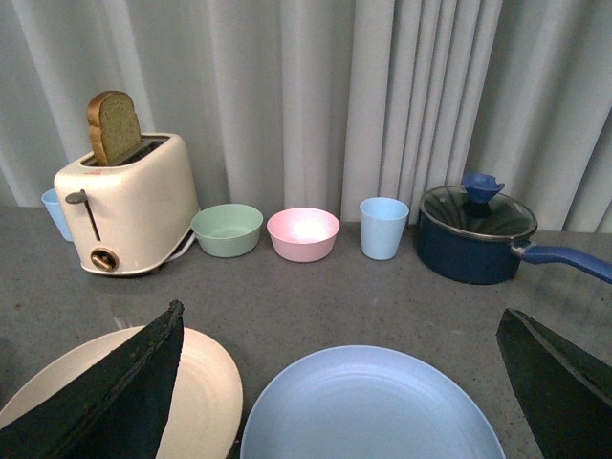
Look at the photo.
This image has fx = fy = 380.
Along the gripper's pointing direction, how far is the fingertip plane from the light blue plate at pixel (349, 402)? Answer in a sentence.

The gripper's remaining advance to be level with the light blue plate at pixel (349, 402) is 17.5cm.

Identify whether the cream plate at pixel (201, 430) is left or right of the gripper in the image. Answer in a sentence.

In the photo, the cream plate at pixel (201, 430) is found to the left of the gripper.

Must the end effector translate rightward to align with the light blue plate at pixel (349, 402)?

Yep.

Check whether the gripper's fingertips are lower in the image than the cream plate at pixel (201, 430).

Nope.

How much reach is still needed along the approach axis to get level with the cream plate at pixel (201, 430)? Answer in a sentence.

Measured along the approach axis, the fingertips are short of the cream plate at pixel (201, 430) by 14.0cm.

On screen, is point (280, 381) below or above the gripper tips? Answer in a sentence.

In the photo, point (280, 381) is below the gripper tips.

